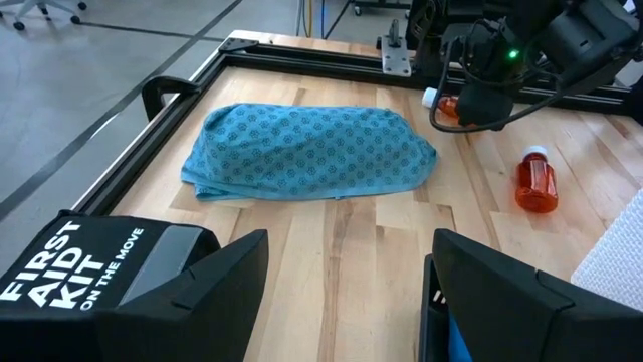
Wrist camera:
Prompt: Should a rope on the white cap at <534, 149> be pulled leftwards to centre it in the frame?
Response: yes

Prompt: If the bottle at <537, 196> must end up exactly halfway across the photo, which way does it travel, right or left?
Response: left

